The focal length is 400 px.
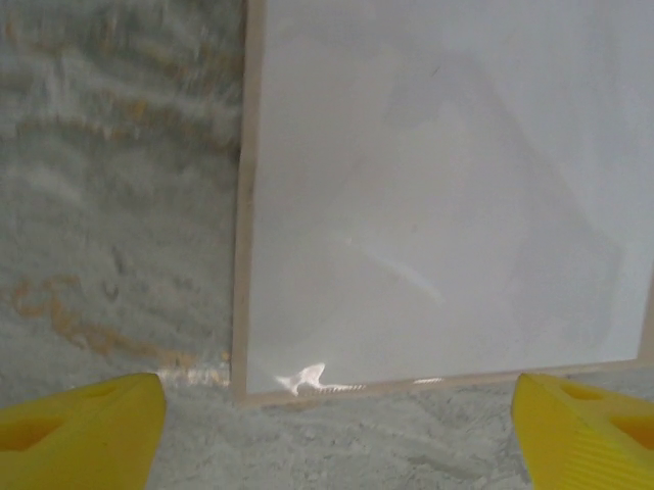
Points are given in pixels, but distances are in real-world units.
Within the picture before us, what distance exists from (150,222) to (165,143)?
0.027 m

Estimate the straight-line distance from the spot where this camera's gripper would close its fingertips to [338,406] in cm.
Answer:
8.6

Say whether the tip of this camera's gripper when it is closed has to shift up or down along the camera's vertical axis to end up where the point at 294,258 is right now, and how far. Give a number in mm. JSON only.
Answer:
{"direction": "up", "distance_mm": 30}

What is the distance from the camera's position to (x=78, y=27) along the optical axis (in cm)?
12.0

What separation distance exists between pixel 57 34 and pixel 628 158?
0.783ft

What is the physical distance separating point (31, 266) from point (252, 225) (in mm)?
72

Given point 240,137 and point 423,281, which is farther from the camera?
point 423,281

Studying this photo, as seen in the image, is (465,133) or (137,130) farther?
(465,133)

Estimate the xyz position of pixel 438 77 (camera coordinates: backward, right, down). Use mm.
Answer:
(-156, 42, -66)

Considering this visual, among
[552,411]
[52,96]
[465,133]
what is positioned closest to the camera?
[552,411]

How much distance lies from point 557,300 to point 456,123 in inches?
4.09

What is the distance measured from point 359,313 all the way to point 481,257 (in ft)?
0.201

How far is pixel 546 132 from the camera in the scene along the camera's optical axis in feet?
0.575

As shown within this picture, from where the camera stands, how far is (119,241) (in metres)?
0.135

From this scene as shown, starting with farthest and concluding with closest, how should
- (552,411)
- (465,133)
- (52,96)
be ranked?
(465,133), (52,96), (552,411)

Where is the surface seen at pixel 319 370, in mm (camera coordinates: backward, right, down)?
(-166, -5, 51)

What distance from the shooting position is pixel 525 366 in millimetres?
198

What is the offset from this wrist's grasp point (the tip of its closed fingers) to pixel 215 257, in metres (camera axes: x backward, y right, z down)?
(-0.052, -0.044, -0.031)

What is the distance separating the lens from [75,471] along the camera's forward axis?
6.4 centimetres

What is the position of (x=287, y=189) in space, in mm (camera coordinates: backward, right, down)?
(-148, -16, -21)

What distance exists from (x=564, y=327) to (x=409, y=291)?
0.093 metres

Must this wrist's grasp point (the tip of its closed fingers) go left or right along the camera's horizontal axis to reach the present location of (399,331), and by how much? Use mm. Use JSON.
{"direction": "right", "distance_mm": 28}

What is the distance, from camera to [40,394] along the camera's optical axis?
13.6 cm

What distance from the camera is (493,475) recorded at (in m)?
0.206

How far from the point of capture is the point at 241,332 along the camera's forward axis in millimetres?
153

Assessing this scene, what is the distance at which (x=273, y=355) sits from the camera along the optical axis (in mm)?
158

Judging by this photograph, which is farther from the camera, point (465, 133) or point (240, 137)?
point (465, 133)
